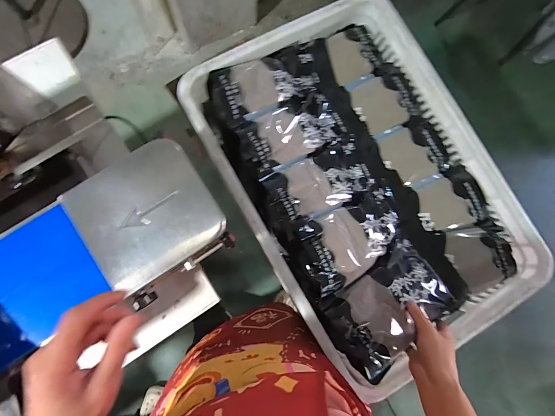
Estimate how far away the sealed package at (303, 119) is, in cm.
52.0
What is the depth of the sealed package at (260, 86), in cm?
54.1
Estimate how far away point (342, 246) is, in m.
0.481
